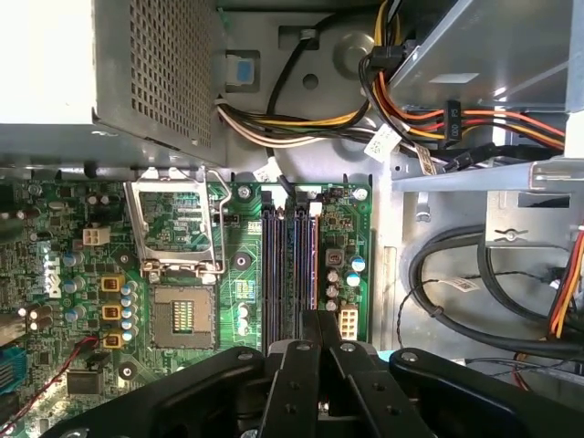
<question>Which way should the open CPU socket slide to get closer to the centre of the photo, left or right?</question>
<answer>right</answer>
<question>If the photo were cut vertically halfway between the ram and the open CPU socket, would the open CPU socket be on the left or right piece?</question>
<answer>left</answer>
